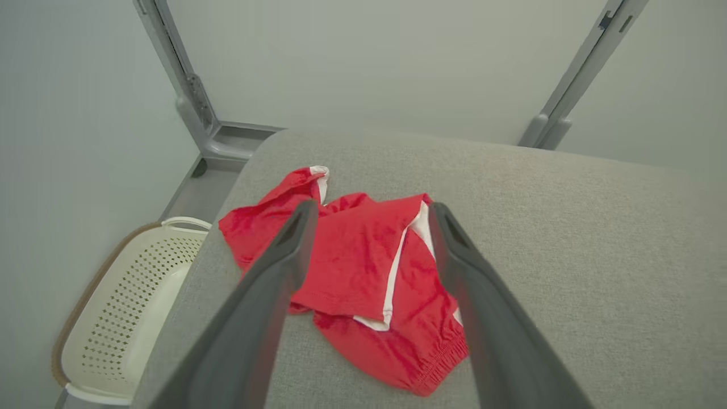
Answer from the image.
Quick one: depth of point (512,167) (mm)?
417 millimetres
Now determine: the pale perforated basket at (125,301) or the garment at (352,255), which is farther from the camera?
the pale perforated basket
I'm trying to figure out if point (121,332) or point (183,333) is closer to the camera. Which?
point (183,333)
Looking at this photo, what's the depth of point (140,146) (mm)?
566 millimetres
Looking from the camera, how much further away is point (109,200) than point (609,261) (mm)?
191 millimetres
